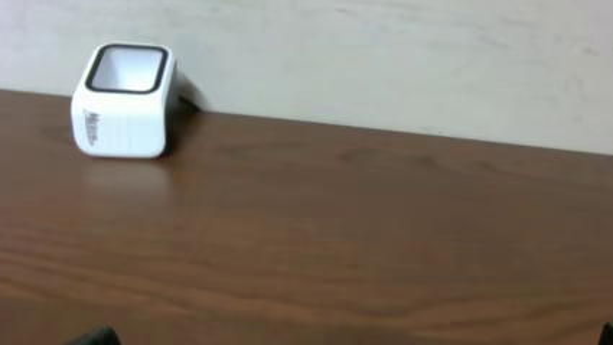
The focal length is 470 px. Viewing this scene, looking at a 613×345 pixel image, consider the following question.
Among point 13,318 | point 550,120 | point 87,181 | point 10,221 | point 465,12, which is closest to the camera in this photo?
point 13,318

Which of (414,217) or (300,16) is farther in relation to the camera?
(300,16)

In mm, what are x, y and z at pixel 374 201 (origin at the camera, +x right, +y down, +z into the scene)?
(68, 29, 461)

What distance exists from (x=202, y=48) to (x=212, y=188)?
210 millimetres

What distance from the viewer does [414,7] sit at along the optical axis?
1.773 feet

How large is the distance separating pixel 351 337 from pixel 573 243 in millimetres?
250

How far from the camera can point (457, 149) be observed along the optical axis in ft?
1.904

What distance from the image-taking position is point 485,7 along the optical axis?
531 mm

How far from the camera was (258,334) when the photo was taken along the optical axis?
0.307 meters

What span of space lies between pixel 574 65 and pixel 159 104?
482 mm

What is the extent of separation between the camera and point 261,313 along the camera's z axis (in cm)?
32.3

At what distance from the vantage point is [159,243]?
388mm

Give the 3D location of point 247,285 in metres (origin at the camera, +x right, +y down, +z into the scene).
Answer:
(-0.043, 0.083, 0.348)

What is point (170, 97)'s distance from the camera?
526 millimetres

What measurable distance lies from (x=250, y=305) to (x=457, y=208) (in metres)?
0.238

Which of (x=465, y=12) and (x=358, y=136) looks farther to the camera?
(x=358, y=136)

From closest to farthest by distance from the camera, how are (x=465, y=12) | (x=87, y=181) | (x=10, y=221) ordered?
(x=10, y=221) → (x=87, y=181) → (x=465, y=12)

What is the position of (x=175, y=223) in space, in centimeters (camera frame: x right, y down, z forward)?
(-11.1, 4.4, 41.3)

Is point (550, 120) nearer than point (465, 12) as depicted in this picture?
No

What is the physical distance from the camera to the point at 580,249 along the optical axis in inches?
15.96

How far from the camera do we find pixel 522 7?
527 millimetres

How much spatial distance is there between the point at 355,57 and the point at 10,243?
39.8 cm

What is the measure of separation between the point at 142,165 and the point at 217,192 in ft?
0.307
